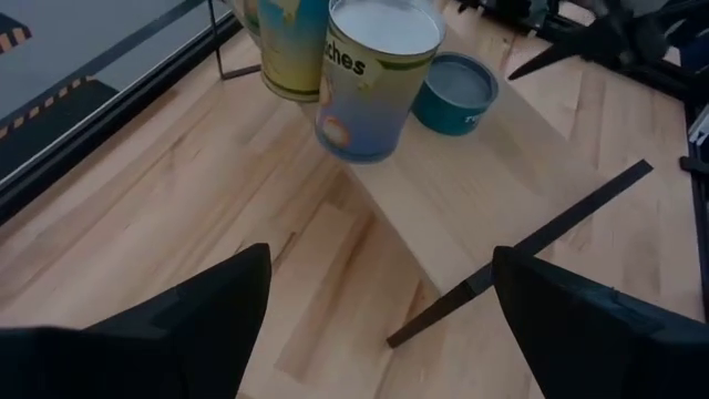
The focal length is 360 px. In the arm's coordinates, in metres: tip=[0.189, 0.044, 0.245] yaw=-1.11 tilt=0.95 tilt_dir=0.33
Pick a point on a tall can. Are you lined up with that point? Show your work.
Tall can: at (377, 72)
Where the gripper would land, going straight down: (317, 382)
Error right in the image: about 0.005 m
Error up in the image: about 0.124 m
Image right, in the arm's axes = (cos(yaw), sin(yaw)) = (cos(-1.11), sin(-1.11)) = (0.445, -0.896)
Image up, in the arm's axes = (-sin(yaw), cos(yaw)) = (0.896, 0.445)
Move = error right * image right + error up * image up = 0.005 * (0.445, -0.896) + 0.124 * (0.896, 0.445) = (0.113, 0.051) m
Target = tip + move = (0.189, 0.044) + (0.113, 0.051) = (0.302, 0.095) m
Distance to move = sqrt(0.113^2 + 0.051^2) = 0.124 m
Lined up (within 0.02 m)? 0.124 >= 0.02, so no
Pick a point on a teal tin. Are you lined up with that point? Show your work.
Teal tin: at (454, 94)
Where the gripper would land, going straight down: (317, 382)
Error right in the image: about 0.084 m
Error up in the image: about 0.193 m
Image right, in the arm's axes = (cos(yaw), sin(yaw)) = (cos(-1.11), sin(-1.11)) = (0.445, -0.896)
Image up, in the arm's axes = (-sin(yaw), cos(yaw)) = (0.896, 0.445)
Move = error right * image right + error up * image up = 0.084 * (0.445, -0.896) + 0.193 * (0.896, 0.445) = (0.210, 0.011) m
Target = tip + move = (0.189, 0.044) + (0.210, 0.011) = (0.399, 0.055) m
Distance to move = sqrt(0.210^2 + 0.011^2) = 0.210 m
Lined up (within 0.02 m)? 0.210 >= 0.02, so no
